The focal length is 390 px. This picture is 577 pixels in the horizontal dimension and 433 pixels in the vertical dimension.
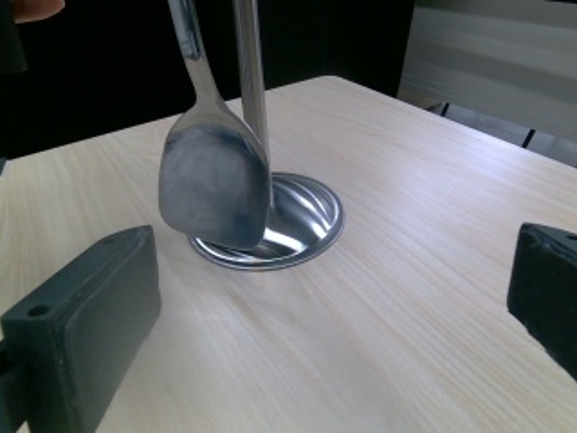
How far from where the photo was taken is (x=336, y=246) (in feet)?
1.081

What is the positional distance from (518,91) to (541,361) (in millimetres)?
1309

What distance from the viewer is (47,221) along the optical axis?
38.5 centimetres

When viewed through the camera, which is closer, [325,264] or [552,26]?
[325,264]

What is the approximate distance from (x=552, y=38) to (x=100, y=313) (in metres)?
1.454

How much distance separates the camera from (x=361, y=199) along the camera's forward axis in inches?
15.05

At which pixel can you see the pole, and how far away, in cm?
[249,74], 28.7 cm

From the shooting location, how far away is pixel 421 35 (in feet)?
4.864

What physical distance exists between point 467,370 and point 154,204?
312mm

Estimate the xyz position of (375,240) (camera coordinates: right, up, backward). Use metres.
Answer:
(0.075, -0.021, -0.332)

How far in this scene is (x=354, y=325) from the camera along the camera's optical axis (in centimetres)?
26.4

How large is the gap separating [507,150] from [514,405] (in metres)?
0.316

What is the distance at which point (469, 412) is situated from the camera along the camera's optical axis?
0.212 meters

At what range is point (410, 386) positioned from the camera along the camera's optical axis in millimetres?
226

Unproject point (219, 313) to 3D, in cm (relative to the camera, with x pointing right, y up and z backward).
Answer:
(-4.9, -6.9, -28.0)

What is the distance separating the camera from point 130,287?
79 millimetres

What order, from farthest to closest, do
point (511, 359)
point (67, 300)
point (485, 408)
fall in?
point (511, 359), point (485, 408), point (67, 300)

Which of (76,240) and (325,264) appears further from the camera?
(76,240)
